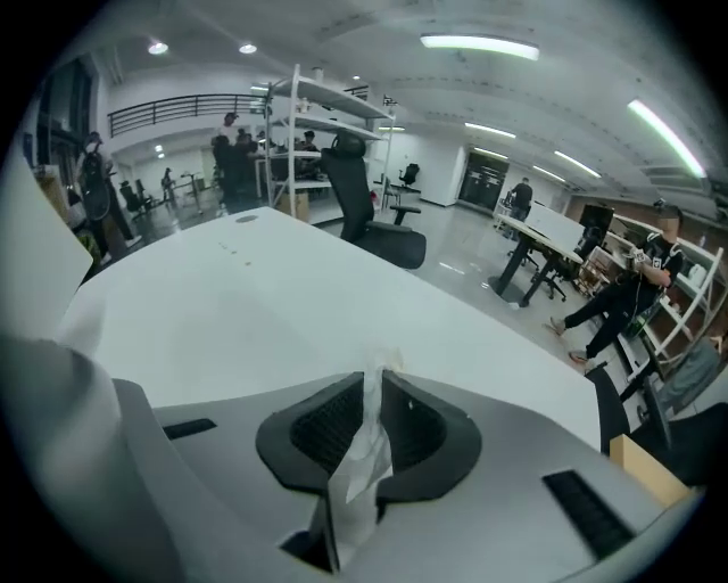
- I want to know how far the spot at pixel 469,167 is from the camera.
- 17ft
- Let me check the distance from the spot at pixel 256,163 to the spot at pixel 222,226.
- 11ft
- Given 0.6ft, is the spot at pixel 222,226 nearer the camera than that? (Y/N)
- N
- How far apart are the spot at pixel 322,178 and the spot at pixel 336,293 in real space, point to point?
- 9ft
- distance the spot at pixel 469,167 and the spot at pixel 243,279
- 25ft
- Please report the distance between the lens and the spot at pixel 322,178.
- 7ft
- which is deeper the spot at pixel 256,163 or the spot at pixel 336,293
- the spot at pixel 256,163
